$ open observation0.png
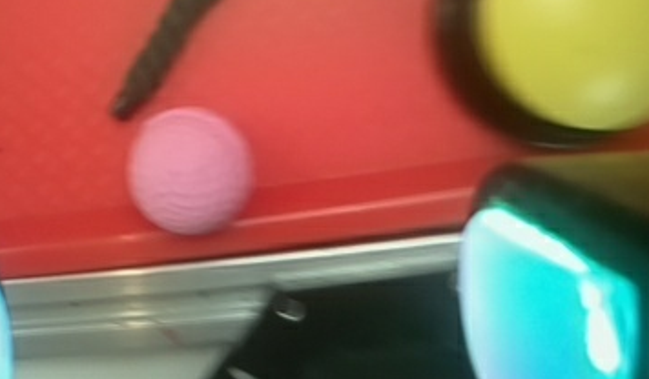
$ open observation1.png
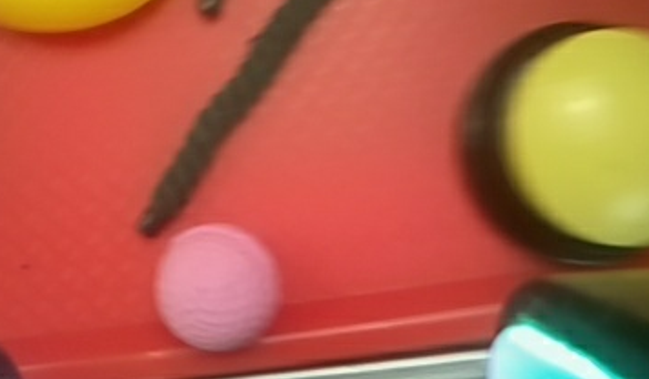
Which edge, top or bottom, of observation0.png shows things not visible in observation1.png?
Bottom.
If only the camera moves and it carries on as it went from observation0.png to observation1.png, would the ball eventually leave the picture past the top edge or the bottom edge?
The bottom edge.
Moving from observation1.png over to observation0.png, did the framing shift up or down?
Down.
